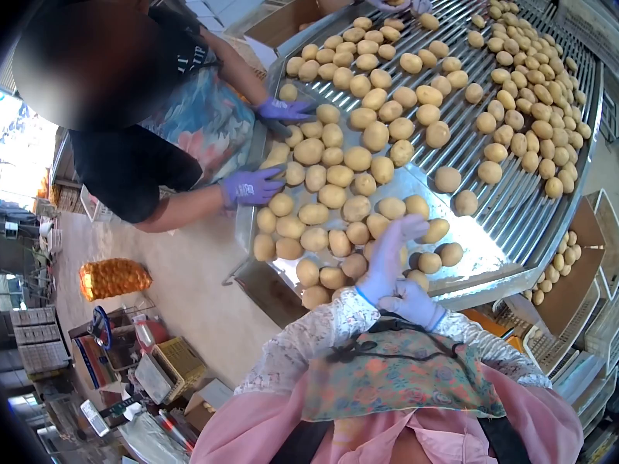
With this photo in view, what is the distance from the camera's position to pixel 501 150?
16.59 inches

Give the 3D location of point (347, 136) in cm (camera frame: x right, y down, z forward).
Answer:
(9.9, -25.8, 60.0)

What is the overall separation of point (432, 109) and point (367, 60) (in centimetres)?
24.8

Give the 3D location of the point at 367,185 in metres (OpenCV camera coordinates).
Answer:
(0.130, -0.106, 0.524)

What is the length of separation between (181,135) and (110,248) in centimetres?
243.7

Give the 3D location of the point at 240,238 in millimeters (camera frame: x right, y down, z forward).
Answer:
(-185, 17, 617)

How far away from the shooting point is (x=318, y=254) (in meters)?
0.609

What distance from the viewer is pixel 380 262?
364 millimetres

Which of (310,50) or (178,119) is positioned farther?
(310,50)

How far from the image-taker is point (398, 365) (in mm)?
248

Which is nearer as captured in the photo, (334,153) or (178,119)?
(178,119)

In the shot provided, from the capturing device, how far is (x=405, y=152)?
0.508 metres

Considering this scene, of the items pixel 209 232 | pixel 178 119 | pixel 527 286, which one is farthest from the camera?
pixel 209 232

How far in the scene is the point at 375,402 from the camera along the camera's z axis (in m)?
0.190

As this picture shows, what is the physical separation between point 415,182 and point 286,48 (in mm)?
594

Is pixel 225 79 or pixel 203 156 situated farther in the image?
pixel 225 79

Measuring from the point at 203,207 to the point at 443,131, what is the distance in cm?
60.5

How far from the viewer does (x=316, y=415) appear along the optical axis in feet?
0.620

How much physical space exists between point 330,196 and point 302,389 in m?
0.436

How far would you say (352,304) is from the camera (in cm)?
36.7

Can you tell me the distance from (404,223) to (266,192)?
0.312 m

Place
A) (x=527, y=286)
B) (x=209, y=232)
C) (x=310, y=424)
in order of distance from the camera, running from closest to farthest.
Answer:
1. (x=310, y=424)
2. (x=527, y=286)
3. (x=209, y=232)

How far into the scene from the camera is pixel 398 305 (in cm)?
38.4
